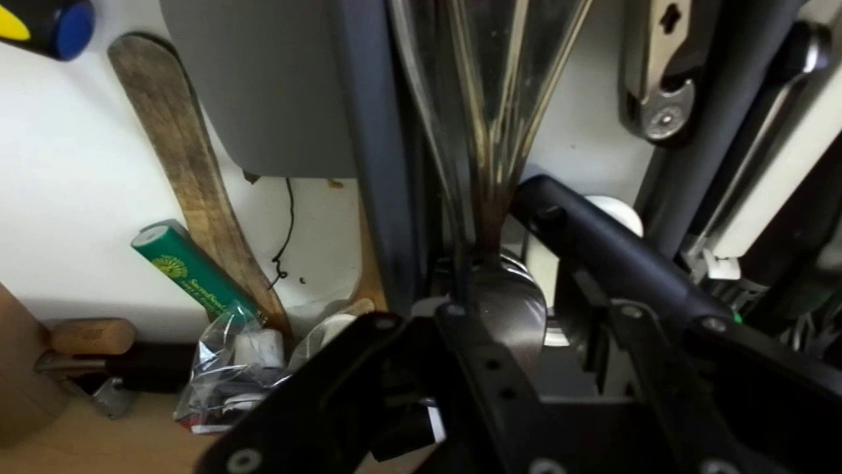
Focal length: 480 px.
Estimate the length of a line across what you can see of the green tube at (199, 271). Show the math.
Real span ≈ 2.2 cm
Edges: (184, 290), (211, 259)
Span in pixels = sqrt((211 - 184)^2 + (290 - 259)^2) = 41 px
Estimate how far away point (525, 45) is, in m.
0.138
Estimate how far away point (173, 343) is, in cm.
32.8
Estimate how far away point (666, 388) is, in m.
0.090
